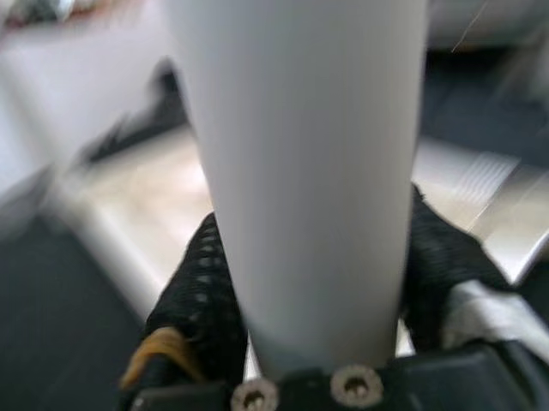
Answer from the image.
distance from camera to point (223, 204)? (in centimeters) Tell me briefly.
The depth of point (223, 204) is 5.7 cm.
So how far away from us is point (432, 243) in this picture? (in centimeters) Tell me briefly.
The distance from the camera to point (432, 243) is 6.2 cm.
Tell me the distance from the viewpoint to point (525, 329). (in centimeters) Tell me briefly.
Point (525, 329) lies at roughly 6.3 cm from the camera.
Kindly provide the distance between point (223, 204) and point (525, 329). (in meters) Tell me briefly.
The distance separating point (223, 204) and point (525, 329) is roughly 0.059 m.
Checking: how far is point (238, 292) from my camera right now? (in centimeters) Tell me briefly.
In this image, the depth of point (238, 292) is roughly 6.2 cm.
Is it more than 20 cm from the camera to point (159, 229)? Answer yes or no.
Yes.
